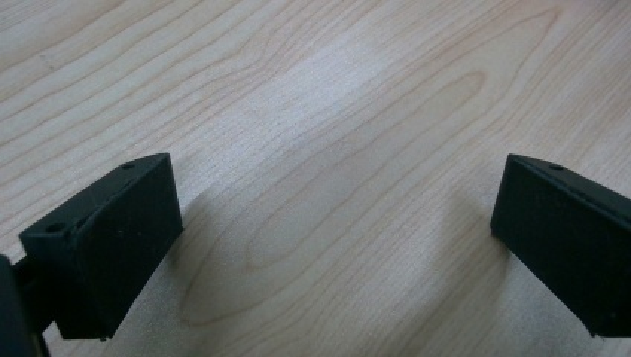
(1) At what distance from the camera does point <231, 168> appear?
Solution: 4.0 in.
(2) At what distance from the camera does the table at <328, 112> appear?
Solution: 4.3 in.
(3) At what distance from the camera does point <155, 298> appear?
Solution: 3.4 in.
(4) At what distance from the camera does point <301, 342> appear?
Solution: 3.3 in.
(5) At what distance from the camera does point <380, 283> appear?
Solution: 3.5 in.
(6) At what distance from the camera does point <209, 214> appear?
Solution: 3.8 in.
